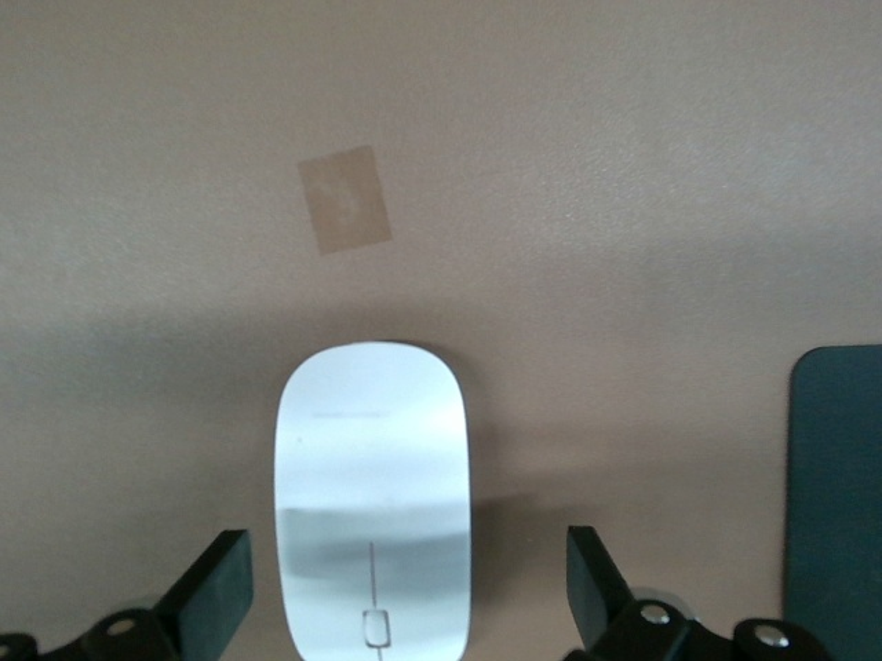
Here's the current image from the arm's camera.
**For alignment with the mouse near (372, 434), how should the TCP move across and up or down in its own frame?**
11 millimeters to the left, 33 millimeters up

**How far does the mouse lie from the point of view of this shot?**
approx. 160 millimeters

